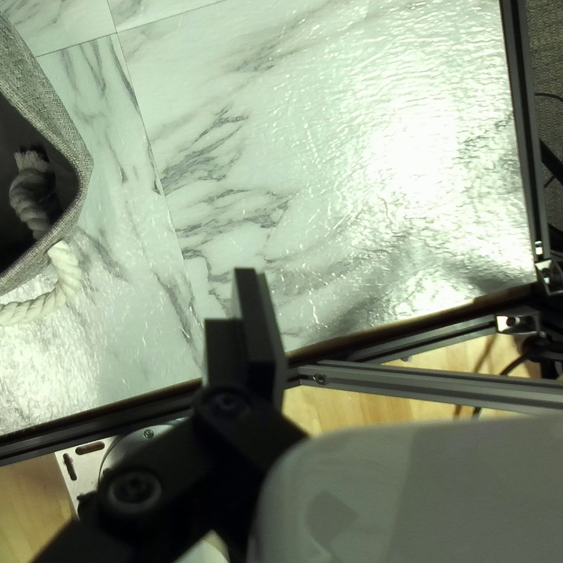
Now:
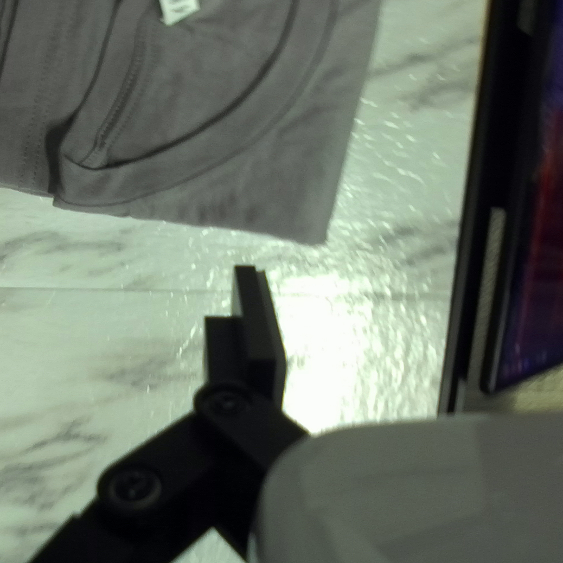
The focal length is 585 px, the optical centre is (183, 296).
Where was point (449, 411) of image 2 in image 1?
[515, 21]
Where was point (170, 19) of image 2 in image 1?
out of view
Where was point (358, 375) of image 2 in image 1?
[427, 12]
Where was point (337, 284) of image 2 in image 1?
out of view
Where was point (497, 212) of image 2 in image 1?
out of view
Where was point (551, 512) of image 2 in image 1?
on the gripper
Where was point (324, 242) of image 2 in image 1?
out of view
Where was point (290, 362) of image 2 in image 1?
[369, 18]
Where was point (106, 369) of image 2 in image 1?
[233, 64]
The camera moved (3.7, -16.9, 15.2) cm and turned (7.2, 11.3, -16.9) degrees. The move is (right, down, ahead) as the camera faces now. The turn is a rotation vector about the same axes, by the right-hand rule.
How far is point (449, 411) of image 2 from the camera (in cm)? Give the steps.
Same point in image 1: (515, 21)
Lens distortion: small
Without the rotation = (515, 21) rotated by (-7.2, -11.3, 16.9) degrees = (414, 203)
Shift in y = 203 - 411 = -208 px
Pixels from centre = 203 - 296 = -93 px
Depth = (focal length × move down - pixels from centre × move ahead) / shift = (585 × (-16.9) - (-93) × 15.2) / (-208) = (-9886.5 - (-1413.6)) / (-208) = -8472.9 / (-208) = 40.7 cm
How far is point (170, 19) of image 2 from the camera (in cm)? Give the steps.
Same point in image 1: out of view, so can't triangulate
Estimated depth ≈ 29.1 cm
